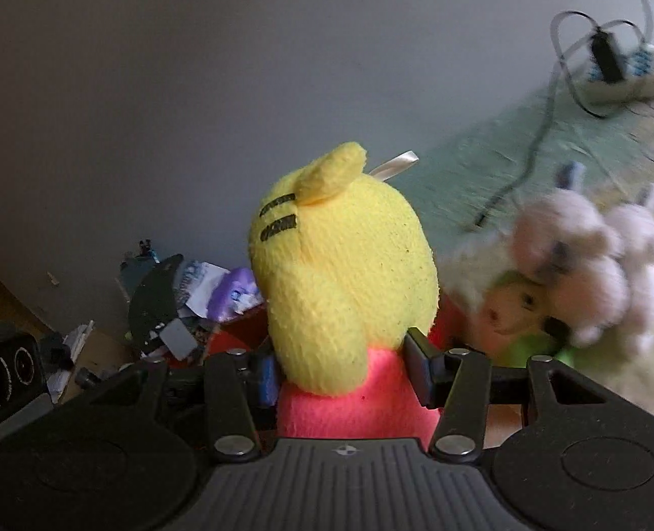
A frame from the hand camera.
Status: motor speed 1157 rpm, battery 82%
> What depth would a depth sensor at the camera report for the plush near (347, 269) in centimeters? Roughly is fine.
approx. 11 cm
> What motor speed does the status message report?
The reported motor speed is 1157 rpm.
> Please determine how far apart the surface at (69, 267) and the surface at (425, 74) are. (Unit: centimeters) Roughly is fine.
approx. 154 cm
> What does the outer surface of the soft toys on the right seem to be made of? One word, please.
Fabric
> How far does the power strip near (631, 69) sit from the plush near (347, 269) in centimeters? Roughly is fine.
approx. 54 cm
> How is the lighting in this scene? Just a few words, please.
Dim and rather soft
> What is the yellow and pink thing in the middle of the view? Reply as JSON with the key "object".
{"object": "plush toy"}
